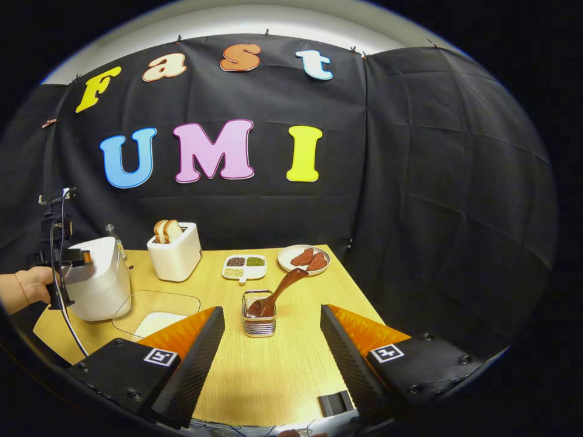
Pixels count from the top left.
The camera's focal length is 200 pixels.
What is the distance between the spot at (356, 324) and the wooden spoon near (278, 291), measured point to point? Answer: roughly 320 mm
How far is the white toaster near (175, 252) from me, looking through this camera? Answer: roughly 528 mm
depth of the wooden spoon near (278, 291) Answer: roughly 397 mm
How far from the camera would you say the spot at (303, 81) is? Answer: roughly 767 mm
